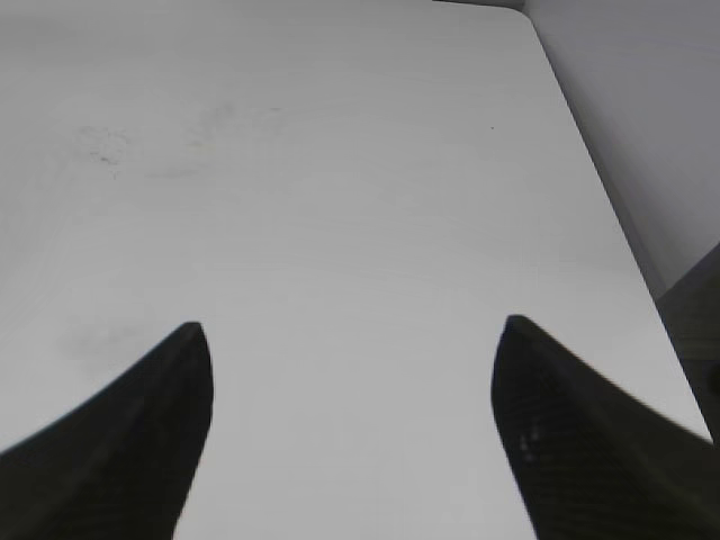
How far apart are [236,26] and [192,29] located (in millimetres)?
43

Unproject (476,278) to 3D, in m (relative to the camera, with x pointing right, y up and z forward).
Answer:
(0.082, -0.021, 0.397)

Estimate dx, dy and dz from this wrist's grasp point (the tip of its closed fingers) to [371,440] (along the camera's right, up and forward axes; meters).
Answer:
(0.007, -0.084, 0.196)

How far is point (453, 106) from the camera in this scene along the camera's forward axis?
518mm

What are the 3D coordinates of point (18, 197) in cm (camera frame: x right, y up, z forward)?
(-24.4, 3.7, 39.5)

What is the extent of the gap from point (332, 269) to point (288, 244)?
0.037 m

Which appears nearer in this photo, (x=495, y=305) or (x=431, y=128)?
(x=495, y=305)

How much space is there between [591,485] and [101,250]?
363mm

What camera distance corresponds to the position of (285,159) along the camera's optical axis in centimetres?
44.9

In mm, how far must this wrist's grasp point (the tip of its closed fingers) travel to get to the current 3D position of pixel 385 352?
235

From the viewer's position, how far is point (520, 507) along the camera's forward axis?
304 mm

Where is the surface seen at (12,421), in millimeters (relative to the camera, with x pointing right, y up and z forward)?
(-189, -93, 301)

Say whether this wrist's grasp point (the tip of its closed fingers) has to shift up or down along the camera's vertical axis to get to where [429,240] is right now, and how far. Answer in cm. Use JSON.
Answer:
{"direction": "up", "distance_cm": 3.2}

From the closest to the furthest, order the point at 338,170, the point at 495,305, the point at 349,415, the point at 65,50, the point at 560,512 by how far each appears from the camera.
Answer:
1. the point at 560,512
2. the point at 349,415
3. the point at 495,305
4. the point at 338,170
5. the point at 65,50

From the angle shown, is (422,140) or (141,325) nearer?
(141,325)

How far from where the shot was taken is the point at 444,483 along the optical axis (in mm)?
307

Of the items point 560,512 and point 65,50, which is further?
point 65,50

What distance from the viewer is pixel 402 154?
46.9cm

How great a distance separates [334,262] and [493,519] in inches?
7.36

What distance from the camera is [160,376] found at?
0.093 metres

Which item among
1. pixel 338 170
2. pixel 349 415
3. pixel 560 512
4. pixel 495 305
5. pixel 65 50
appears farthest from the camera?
pixel 65 50

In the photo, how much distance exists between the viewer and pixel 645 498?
0.066m

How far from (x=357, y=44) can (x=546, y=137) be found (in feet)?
0.694

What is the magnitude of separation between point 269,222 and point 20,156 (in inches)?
7.67

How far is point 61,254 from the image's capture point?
1.211 ft

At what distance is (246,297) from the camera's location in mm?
365

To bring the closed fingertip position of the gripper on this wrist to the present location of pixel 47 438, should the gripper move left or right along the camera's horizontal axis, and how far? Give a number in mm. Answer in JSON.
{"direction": "left", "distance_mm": 42}
